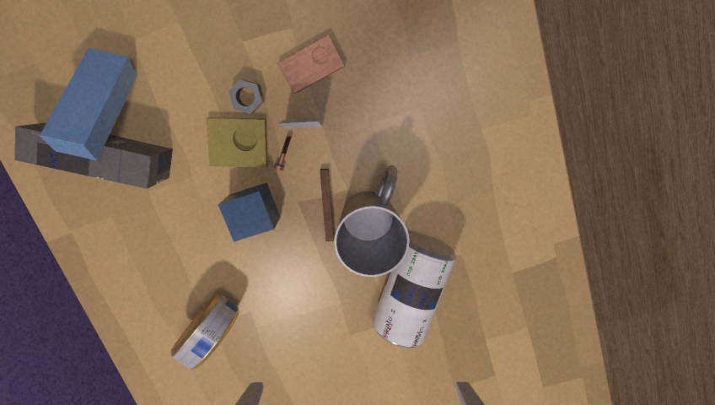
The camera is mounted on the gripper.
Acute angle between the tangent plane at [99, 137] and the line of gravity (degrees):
0
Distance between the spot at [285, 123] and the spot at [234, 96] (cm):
7.3
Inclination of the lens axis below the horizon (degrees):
75
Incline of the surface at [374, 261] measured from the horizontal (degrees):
86
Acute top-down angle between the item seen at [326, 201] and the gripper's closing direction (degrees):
87
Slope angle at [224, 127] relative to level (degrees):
0
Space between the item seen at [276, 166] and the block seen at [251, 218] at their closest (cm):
2.2
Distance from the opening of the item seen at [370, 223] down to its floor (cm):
8.5
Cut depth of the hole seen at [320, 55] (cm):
0.4
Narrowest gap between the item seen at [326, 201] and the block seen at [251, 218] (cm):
5.3
